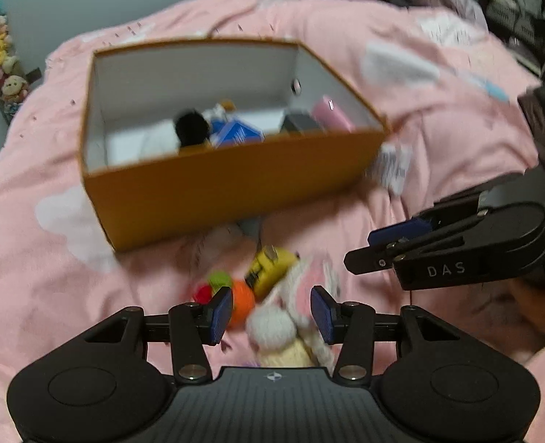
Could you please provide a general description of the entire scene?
An open, tan-sided container with a pale interior rests on pink patterned fabric and holds several small items, including a blue one. In front of it lie soft-looking objects in colours such as orange, yellow and pale grey. Black gripper parts are visible at the bottom and right edges of the view.
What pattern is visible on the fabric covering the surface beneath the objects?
The fabric has a floral and leafy pattern.
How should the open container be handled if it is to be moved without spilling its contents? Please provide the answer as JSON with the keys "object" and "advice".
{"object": "open container", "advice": "Keep it upright and level, support it from opposite sides or from beneath, and move it slowly so that the loose items inside do not fall out."}
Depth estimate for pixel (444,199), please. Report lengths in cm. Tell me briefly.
That's 18.3 cm.
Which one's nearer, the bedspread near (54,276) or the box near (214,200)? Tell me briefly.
The bedspread is the nearer one.
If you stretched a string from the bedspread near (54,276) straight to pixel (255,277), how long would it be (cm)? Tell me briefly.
roughly 17.3 cm
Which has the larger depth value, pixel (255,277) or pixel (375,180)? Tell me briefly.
I think pixel (375,180).
